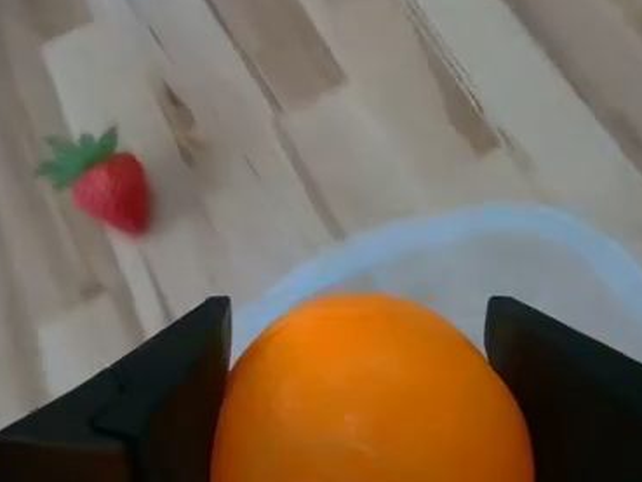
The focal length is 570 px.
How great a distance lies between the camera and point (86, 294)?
254 mm

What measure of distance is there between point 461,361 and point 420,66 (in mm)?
221

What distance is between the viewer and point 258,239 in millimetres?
255

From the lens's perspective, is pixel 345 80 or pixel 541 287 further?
pixel 345 80

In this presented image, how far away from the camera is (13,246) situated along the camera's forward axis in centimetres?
26.5

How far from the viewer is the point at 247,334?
0.24m

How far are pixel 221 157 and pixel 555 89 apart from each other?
16.3 centimetres

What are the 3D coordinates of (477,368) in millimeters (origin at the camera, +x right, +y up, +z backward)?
(24, -19, -86)

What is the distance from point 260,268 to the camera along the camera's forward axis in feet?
0.82

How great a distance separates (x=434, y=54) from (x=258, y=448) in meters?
0.24

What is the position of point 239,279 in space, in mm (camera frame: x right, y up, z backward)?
(-36, -17, -250)

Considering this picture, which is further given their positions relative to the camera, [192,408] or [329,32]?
[329,32]

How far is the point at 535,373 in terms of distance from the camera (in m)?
0.09

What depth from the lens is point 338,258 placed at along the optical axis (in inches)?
9.79

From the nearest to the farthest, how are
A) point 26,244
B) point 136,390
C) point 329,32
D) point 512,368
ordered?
point 136,390
point 512,368
point 26,244
point 329,32

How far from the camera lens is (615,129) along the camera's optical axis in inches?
10.14

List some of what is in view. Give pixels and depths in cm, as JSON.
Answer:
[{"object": "orange toy fruit", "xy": [369, 416], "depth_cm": 7.7}, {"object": "strawberry", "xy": [113, 190], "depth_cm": 24.3}]

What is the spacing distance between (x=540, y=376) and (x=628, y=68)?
23.9cm
